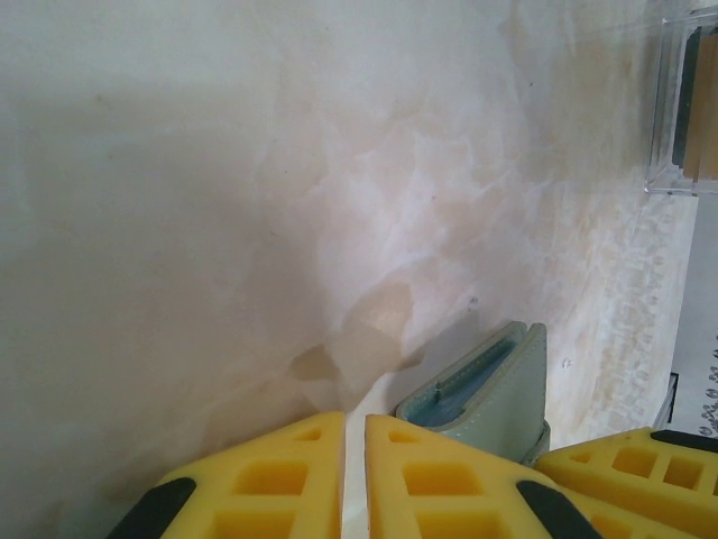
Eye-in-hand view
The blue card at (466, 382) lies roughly 0.050 m from the fingertips.
